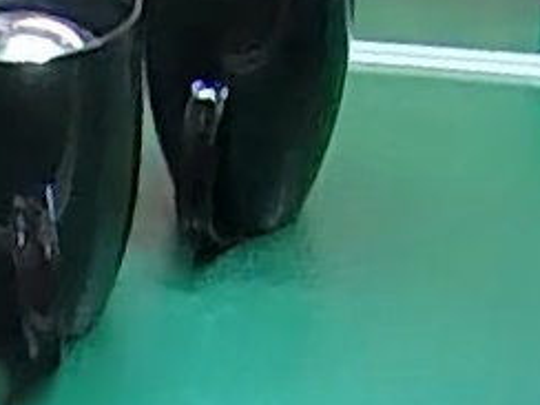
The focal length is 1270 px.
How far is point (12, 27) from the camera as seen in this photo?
637 mm

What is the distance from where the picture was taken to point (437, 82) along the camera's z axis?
41.12 inches

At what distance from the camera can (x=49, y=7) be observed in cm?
64.4

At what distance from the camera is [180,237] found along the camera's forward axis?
0.781 metres

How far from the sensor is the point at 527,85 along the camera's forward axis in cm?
106.1

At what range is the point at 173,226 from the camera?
0.788 metres

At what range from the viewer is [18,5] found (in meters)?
0.672

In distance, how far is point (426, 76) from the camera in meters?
1.045
